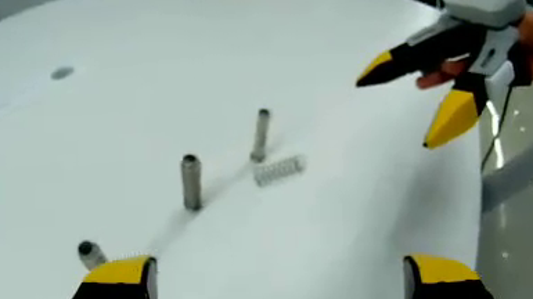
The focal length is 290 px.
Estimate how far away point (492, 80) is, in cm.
16.7
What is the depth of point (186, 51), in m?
0.467
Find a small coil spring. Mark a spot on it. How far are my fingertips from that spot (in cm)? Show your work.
Where the fingertips would meet: at (284, 260), depth ≈ 11.6 cm
Small coil spring: at (269, 172), depth ≈ 27.8 cm
Forward = object depth - fingertip depth = 27.8 - 11.6 = 16.2 cm
Right of the fingertips ≈ -1.0 cm
Down from the fingertips ≈ -1.2 cm
Total distance = √(forward² + right² + down²) = √(16.2² + (-1.0)² + (-1.2)²) = 16.3 cm
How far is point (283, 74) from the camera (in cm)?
44.8
